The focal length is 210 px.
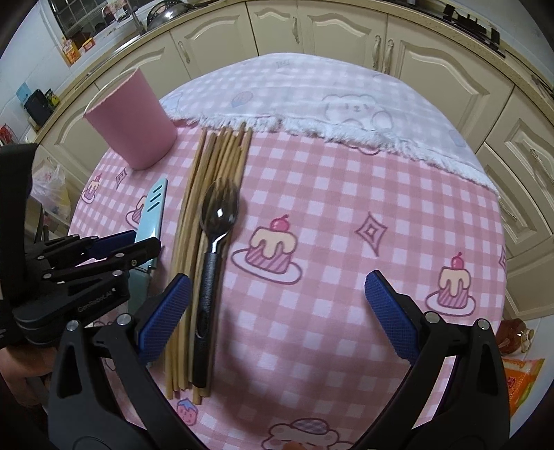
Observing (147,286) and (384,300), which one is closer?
(384,300)

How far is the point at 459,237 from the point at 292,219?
0.488ft

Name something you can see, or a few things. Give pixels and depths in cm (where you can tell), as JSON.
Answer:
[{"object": "chopsticks", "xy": [214, 162], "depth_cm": 20.1}, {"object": "spoon", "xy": [219, 211], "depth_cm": 16.1}, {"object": "orange packet", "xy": [523, 377]}, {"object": "white fringed towel", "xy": [311, 97], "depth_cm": 22.8}, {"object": "knife", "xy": [152, 211], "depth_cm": 18.8}]

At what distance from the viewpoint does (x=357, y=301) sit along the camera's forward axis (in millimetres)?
132

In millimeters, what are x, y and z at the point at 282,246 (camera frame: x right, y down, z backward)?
(3, 25, -159)

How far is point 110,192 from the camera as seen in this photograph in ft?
0.728

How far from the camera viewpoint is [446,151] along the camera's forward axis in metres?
0.169

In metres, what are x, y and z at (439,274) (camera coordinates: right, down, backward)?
(0.125, 0.047, -0.126)

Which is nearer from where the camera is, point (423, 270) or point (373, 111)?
point (423, 270)

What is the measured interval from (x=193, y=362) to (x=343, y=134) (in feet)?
0.773

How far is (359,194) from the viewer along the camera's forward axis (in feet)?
0.550

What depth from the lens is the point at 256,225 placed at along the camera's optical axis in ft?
0.557

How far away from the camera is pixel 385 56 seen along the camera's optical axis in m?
0.478

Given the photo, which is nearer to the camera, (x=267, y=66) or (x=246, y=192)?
(x=246, y=192)

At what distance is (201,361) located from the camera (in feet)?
0.394

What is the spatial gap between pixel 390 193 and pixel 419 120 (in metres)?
0.117

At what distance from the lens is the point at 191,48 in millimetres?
773

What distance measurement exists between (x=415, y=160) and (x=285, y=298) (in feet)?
0.566
